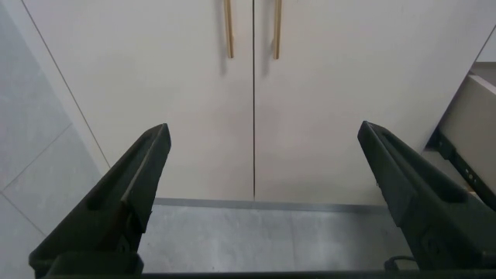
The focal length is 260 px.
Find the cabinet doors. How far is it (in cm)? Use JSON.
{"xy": [325, 93], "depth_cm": 54.2}
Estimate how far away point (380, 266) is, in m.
0.762
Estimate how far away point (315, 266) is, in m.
0.764
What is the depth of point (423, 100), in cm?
53.7
